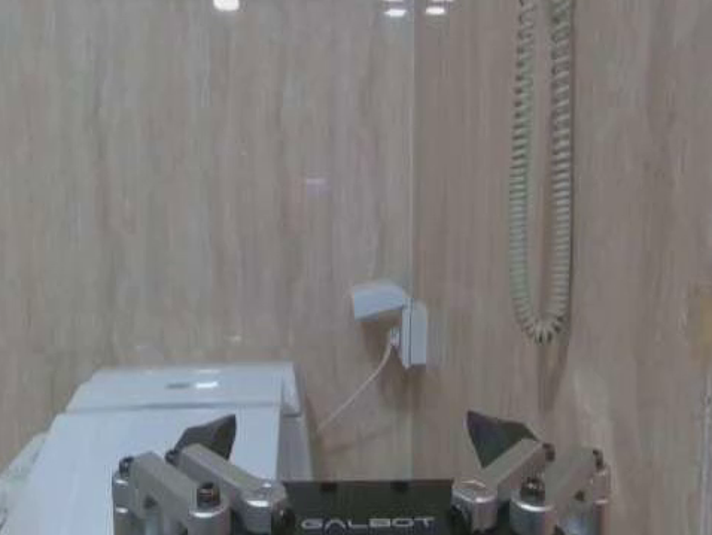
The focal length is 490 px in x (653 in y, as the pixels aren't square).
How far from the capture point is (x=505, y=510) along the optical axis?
4.98 inches

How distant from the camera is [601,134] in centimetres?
40.1

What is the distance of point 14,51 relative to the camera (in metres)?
0.904

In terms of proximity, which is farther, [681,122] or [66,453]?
[66,453]

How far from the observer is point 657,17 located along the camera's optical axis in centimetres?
33.8

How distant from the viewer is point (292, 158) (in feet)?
3.207

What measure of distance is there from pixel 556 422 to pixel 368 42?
708mm

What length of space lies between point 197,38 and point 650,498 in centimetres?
91.9

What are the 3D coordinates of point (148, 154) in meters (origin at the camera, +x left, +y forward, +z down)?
(0.413, 0.942, -0.168)

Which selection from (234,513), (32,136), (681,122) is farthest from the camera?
(32,136)

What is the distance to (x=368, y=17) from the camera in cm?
97.9

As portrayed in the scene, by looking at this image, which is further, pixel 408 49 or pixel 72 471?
pixel 408 49

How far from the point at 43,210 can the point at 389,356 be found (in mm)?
735

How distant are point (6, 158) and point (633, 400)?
1.071 metres

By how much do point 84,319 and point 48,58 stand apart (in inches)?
15.24

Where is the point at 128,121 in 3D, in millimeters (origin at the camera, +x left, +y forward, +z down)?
(449, 935, -216)

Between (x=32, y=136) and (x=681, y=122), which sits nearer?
(x=681, y=122)

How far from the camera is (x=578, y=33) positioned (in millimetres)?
430

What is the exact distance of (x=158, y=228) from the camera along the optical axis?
952mm

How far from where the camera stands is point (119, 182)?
3.076 feet

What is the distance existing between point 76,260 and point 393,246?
0.643 m

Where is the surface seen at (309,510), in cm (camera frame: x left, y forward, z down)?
(1.2, 12.4, 4.8)

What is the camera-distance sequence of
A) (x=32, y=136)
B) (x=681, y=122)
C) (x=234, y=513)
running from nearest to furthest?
(x=234, y=513)
(x=681, y=122)
(x=32, y=136)
